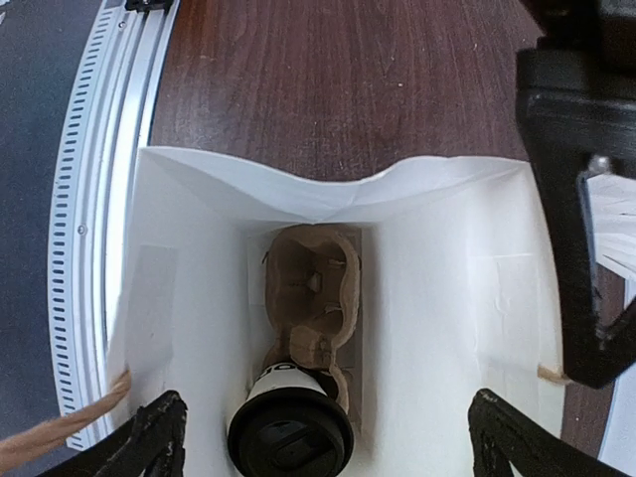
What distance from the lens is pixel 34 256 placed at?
0.301 metres

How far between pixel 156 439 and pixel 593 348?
120 millimetres

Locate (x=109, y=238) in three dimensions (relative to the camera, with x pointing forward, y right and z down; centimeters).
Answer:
(31.7, -23.2, 0.3)

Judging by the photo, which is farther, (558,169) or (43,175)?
(43,175)

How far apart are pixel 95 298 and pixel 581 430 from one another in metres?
0.717

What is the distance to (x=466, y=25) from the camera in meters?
0.391

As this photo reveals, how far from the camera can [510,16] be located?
40.6 centimetres

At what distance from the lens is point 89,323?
30.7 cm

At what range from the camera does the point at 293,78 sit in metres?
0.355

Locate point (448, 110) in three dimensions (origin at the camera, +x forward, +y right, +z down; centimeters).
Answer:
(37.4, 15.4, -15.3)

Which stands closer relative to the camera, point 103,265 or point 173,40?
point 103,265

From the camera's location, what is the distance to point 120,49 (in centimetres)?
33.1

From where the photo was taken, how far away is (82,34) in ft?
1.066

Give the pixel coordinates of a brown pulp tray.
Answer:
(316, 288)

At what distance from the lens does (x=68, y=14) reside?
1.060ft

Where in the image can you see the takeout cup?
[268,386]

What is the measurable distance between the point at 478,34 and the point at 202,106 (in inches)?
15.45

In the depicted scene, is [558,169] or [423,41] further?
[423,41]
